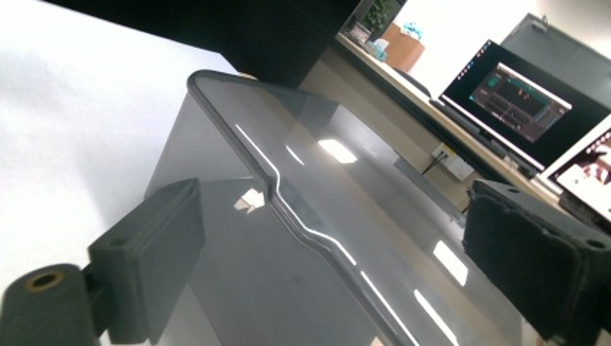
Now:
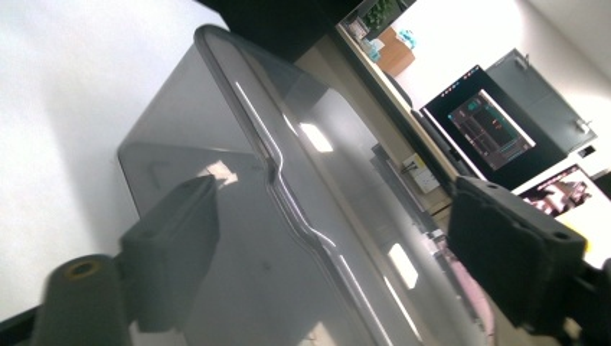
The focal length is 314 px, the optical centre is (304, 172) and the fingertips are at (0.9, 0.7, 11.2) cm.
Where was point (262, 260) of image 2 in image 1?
[292, 274]
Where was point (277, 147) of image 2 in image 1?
[274, 168]
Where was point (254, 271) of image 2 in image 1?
[286, 285]
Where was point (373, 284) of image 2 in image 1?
[393, 282]
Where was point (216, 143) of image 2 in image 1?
[236, 173]
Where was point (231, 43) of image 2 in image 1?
[224, 83]
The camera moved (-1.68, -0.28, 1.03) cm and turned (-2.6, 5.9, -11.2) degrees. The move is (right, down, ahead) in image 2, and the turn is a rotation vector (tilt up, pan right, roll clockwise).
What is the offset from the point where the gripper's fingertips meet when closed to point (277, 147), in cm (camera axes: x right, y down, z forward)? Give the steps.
In image 1: (274, 168)
Lens distortion: small
Without the rotation = (274, 168) rotated by (2.6, -5.9, 11.2) degrees = (244, 145)
Parallax in x = 244 − 277 = -33 px
Pixels from centre = 244 − 304 = -60 px
Depth = (focal length × move right − pixels from centre × move ahead) / parallax = (314 × (-1.68) − (-60) × 1.03) / (-33) = (-527.52 − (-61.8)) / (-33) = -465.72 / (-33) = 14.1 cm
Right of the camera = (x − centre x) × depth / focal length = (277 − 304) × 14.1 / 314 = -1.2 cm
Down from the camera = (y − centre y) × depth / focal length = (147 − 172) × 14.1 / 314 = -1.1 cm
Offset = (right, down, depth) − fingertips = (-1.2, -1.1, 14.1) − (0.9, 0.7, 11.2) = (-2.1, -1.8, 2.9) cm
Is that point where the fingertips would close? no
